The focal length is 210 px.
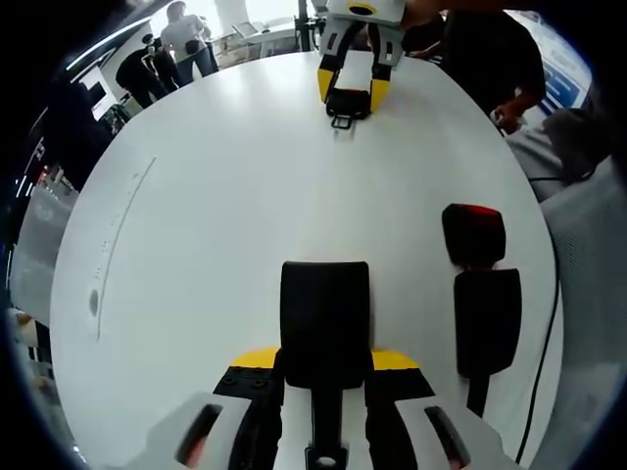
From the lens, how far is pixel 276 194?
16.9 centimetres

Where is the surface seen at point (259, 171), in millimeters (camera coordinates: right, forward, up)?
(-59, 181, 73)

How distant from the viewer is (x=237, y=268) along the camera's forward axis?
0.483 ft

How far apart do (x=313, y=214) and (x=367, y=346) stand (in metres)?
0.103

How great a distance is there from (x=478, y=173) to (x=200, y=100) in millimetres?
480

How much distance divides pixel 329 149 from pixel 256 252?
0.119m

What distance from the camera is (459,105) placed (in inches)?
8.99

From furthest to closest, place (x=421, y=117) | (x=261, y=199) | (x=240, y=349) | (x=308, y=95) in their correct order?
(x=308, y=95)
(x=421, y=117)
(x=261, y=199)
(x=240, y=349)

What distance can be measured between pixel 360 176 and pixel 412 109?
15.9cm

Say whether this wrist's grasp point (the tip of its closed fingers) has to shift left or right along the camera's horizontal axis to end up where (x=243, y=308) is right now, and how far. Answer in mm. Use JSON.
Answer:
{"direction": "left", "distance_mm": 59}

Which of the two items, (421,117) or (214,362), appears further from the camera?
(421,117)

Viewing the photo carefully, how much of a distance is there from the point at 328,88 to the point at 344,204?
16.3 cm

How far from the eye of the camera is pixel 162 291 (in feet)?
0.472

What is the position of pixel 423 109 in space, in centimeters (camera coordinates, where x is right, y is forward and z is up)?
(14.0, 21.4, 19.3)

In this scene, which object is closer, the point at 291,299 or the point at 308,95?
the point at 291,299

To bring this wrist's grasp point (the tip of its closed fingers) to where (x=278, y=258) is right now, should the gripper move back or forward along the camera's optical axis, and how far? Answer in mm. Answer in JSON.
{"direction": "forward", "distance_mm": 32}

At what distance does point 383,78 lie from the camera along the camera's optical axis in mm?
171

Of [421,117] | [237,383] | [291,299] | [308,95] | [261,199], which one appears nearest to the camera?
[237,383]

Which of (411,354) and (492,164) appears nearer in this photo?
(411,354)

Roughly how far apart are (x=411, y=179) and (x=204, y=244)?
0.190 m

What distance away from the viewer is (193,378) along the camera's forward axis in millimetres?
117

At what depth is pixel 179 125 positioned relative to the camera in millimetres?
249

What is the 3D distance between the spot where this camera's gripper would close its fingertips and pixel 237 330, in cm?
6.5

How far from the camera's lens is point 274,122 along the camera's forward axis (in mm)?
211

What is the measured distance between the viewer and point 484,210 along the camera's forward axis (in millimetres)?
121

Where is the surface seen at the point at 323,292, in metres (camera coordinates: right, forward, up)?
(0.001, 0.105, -0.022)

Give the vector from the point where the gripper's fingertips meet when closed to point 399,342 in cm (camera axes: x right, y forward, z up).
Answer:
(4.7, 0.5, -0.3)
